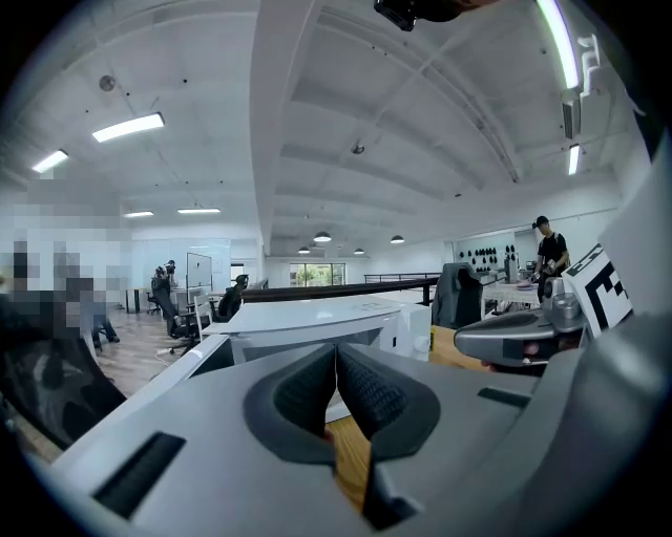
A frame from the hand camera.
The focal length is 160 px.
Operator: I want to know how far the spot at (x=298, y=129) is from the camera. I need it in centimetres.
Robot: approx. 259.3 cm
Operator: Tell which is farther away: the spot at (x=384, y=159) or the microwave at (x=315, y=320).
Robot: the spot at (x=384, y=159)
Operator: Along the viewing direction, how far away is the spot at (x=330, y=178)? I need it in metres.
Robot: approx. 4.407 m
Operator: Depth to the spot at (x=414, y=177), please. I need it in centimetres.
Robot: approx. 428.9 cm
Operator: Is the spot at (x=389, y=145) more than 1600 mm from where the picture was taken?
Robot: yep
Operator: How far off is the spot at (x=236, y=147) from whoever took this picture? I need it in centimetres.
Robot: approx. 275.5 cm
